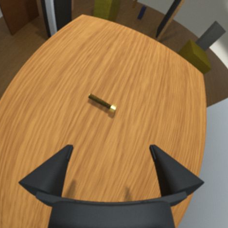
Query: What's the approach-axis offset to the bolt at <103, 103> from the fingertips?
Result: Roughly 3.9 in.
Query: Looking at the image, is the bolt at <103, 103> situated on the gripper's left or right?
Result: The answer is left.
